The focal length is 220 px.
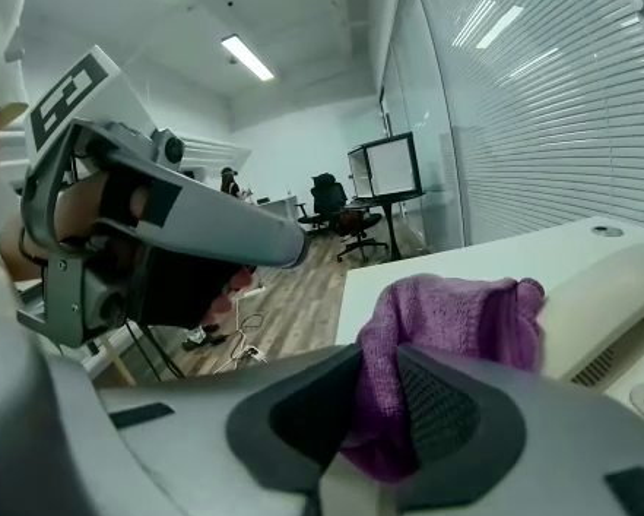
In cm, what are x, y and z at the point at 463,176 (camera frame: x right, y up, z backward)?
(76.8, 45.2, -99.6)

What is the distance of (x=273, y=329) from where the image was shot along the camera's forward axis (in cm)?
176.1

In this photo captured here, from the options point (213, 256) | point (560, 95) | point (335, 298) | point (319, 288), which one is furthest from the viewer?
point (319, 288)

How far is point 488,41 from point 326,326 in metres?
1.816

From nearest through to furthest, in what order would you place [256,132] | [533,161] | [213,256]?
[213,256] → [533,161] → [256,132]

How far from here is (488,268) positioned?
0.264 m

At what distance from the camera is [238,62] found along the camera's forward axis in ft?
8.378

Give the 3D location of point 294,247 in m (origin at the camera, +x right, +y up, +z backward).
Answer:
(-0.013, 0.005, -0.105)

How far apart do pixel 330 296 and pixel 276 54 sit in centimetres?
397.2

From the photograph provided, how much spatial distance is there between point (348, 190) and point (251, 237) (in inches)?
168.35

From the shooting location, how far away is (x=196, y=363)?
1600 millimetres

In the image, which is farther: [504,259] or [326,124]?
[326,124]

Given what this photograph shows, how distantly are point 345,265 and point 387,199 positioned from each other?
1.154 m

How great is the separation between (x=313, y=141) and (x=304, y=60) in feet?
5.140

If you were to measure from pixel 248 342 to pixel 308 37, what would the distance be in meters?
4.198

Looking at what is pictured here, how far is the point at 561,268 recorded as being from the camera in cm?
18.9

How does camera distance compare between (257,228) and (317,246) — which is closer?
(257,228)

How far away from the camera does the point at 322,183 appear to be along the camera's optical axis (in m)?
3.024

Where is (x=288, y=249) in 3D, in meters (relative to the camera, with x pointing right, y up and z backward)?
(-0.015, 0.004, -0.103)

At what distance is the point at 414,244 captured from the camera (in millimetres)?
2572

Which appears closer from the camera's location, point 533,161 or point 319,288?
point 533,161

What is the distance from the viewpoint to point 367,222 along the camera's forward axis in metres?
2.465

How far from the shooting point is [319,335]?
152.8 cm
